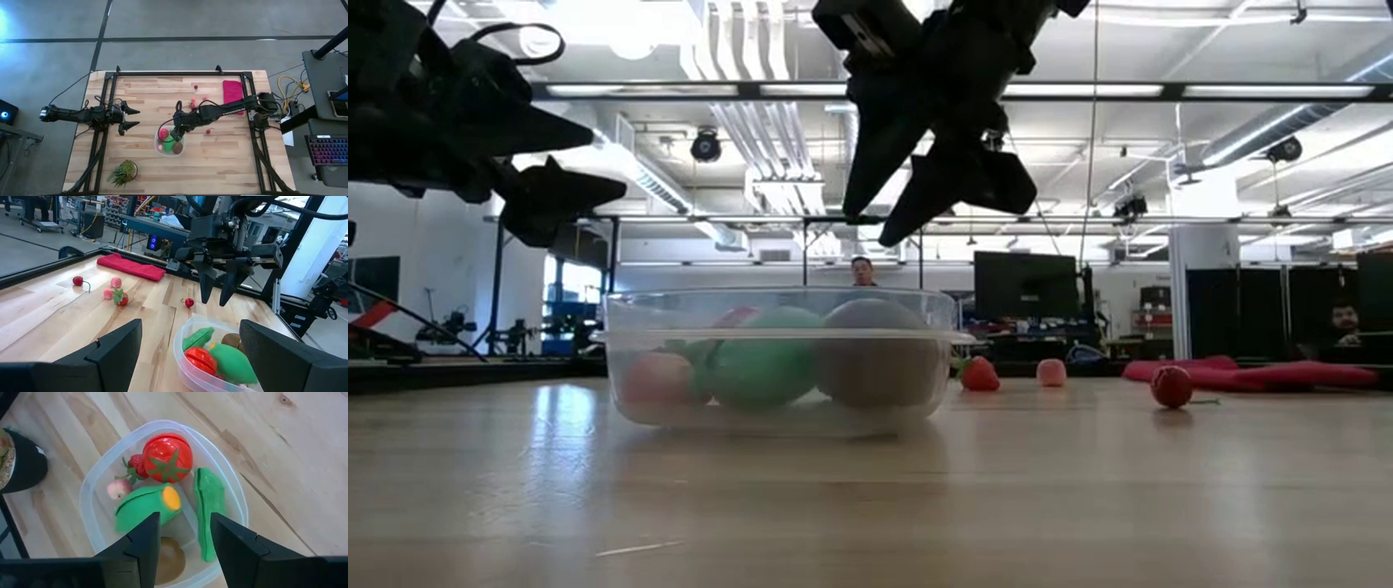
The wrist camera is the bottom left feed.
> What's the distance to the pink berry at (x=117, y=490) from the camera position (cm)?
21.5
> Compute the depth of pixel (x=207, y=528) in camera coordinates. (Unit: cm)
17.2
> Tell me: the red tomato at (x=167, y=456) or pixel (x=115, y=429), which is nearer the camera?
red tomato at (x=167, y=456)
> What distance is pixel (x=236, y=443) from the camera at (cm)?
20.2
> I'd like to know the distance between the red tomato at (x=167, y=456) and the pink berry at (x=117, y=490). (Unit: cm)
8.2
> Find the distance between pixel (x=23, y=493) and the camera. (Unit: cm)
32.5
